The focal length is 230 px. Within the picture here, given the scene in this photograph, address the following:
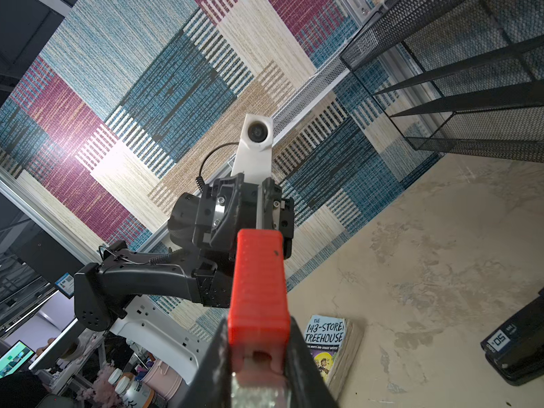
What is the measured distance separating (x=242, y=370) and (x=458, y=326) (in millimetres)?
411

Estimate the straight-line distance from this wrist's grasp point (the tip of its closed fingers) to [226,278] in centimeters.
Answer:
22.5

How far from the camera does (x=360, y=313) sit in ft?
1.594

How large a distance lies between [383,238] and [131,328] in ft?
1.897

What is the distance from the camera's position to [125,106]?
620 mm

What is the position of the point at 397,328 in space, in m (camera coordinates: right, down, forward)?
(0.214, 0.200, 0.411)

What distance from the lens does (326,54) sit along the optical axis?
637mm

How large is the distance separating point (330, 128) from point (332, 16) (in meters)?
0.269

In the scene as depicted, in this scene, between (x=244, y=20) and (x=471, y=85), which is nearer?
(x=471, y=85)

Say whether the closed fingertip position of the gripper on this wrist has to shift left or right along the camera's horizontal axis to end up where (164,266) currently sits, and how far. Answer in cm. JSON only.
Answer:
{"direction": "left", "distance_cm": 15.9}

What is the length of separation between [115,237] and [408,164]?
94.3cm

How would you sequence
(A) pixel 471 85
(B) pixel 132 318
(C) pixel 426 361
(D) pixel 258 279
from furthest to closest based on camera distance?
(A) pixel 471 85
(B) pixel 132 318
(C) pixel 426 361
(D) pixel 258 279

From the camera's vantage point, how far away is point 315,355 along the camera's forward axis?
0.456 m

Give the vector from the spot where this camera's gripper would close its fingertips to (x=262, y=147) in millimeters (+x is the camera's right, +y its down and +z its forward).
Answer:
(-4, -110, 164)

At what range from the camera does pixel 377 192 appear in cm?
74.3

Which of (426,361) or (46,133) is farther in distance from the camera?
(46,133)

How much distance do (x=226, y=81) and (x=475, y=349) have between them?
0.707 metres

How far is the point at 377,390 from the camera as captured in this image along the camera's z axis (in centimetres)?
36.6

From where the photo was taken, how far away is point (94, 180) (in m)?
0.659

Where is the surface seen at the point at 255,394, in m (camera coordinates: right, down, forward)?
(-0.006, 0.057, 0.074)

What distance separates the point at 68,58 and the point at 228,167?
19.80 inches

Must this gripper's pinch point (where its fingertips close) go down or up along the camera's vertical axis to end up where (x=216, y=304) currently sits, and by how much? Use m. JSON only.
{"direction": "down", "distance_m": 0.086}

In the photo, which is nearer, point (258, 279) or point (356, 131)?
point (258, 279)

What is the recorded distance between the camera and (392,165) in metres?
0.727

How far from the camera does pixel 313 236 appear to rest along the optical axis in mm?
763

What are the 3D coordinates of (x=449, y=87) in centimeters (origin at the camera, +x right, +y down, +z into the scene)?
(40.0, -24.6, 54.4)

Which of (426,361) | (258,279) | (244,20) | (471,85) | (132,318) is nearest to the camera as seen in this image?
(258,279)
